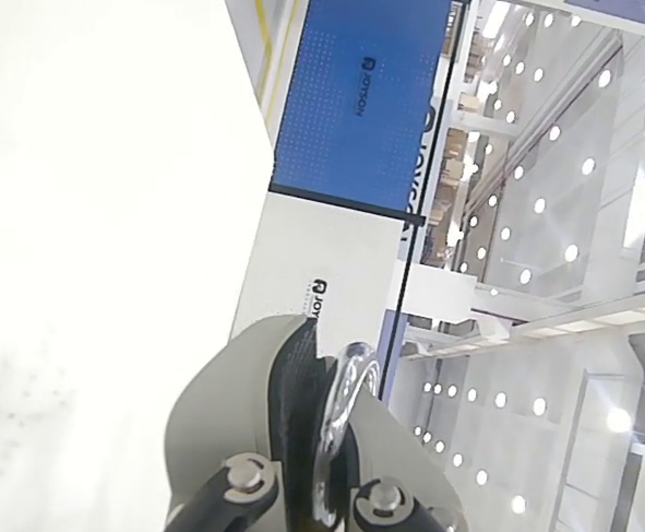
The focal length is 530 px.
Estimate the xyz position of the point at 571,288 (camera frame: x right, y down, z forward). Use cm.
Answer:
(256.9, 22.6, 538.1)

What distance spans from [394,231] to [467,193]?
3.42m

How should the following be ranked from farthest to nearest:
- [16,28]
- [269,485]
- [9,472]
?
[9,472] > [16,28] > [269,485]

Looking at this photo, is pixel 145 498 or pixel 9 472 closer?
pixel 9 472

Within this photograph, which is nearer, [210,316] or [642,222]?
[210,316]

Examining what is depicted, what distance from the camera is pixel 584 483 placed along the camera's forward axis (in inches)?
187.00

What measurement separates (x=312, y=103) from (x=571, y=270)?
3.40 meters

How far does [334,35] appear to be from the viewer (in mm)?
3628

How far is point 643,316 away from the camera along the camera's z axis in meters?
4.65

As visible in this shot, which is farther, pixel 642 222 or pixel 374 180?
pixel 642 222

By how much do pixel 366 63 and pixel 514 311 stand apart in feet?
10.99

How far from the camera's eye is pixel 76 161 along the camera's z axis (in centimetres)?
29.9

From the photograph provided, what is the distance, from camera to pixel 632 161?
497.9cm

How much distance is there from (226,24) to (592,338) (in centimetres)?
565.6

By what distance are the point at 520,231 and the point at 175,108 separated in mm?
6373

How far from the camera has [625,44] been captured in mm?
5075

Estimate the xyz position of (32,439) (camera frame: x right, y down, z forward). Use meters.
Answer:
(-0.174, 0.102, 0.298)

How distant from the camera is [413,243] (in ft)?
11.48

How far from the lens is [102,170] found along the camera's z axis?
12.83 inches

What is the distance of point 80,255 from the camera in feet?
1.05

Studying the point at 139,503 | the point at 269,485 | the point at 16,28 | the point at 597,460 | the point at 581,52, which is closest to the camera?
the point at 269,485

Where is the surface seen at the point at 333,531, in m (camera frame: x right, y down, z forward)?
(0.002, 0.058, 0.108)

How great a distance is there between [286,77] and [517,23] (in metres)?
2.87
